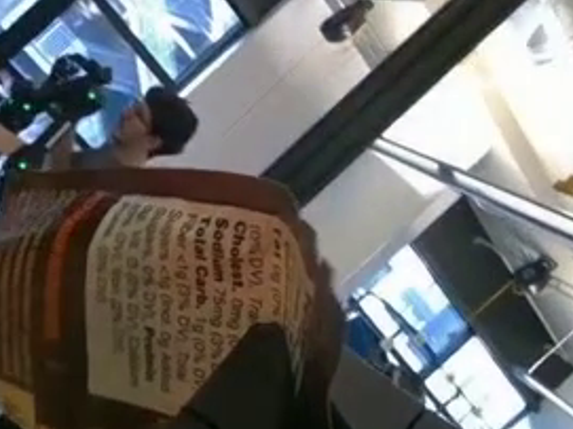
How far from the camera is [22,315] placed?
126mm

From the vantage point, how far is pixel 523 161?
162.16 inches

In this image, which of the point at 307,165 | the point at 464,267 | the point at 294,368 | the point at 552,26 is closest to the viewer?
the point at 294,368

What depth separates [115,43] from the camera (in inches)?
180.25

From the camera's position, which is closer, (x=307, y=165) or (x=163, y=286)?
(x=163, y=286)

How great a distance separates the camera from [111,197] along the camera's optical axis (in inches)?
4.97

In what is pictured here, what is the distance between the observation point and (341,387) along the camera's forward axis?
0.264 feet

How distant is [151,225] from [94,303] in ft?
0.057

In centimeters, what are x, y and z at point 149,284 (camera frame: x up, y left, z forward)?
(-1.2, 2.3, 11.4)

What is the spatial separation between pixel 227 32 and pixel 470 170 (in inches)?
75.32

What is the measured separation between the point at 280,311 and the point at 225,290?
1.0 centimetres

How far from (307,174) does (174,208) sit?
43.6 cm

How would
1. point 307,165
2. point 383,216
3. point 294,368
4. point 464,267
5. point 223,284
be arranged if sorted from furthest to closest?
point 464,267 > point 383,216 > point 307,165 > point 223,284 > point 294,368

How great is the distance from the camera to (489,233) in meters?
5.114

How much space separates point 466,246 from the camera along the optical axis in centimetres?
507.2

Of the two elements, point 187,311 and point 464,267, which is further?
point 464,267

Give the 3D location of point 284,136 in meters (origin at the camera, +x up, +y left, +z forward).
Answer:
(0.540, 0.027, 4.800)

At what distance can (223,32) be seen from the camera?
4807 mm

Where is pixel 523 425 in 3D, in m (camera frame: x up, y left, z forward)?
(-1.542, -1.709, 5.091)

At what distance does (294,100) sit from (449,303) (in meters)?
1.825

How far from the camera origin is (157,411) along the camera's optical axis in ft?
0.371

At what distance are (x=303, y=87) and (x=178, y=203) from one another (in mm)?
4836

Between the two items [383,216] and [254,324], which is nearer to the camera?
[254,324]
